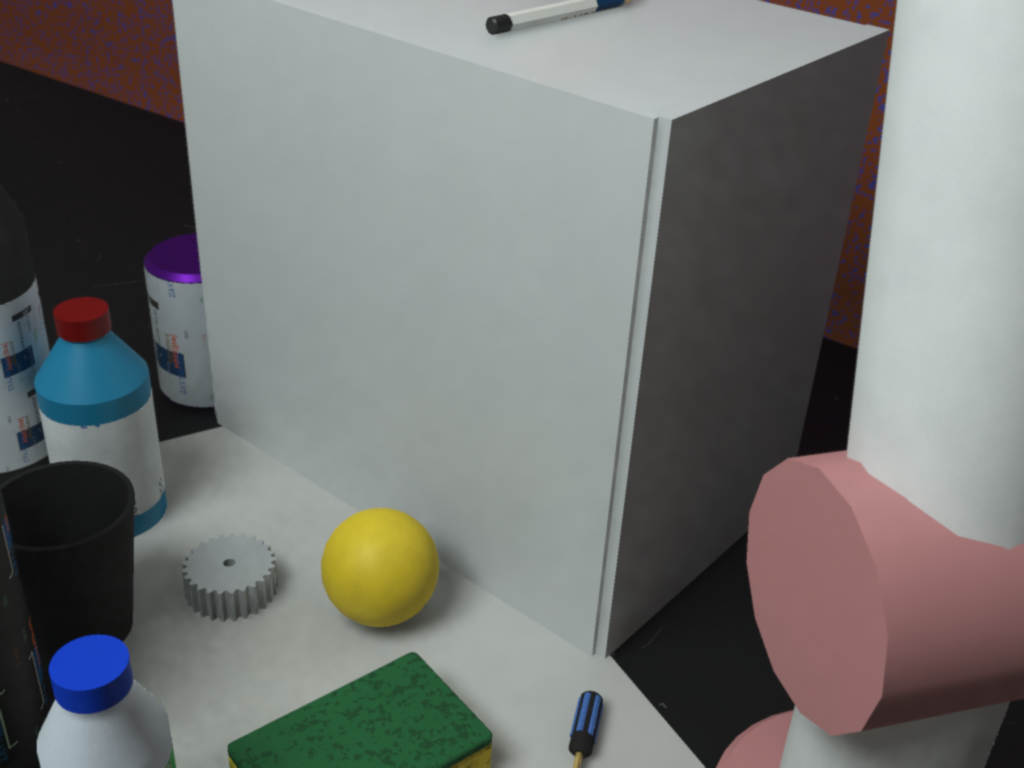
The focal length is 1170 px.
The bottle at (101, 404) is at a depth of 67 centimetres.
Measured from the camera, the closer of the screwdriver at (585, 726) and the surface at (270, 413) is the screwdriver at (585, 726).
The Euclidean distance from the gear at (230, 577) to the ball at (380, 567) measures 10 centimetres.
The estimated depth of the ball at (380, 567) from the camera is 63 centimetres.
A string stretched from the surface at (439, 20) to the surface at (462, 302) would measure 15 centimetres.
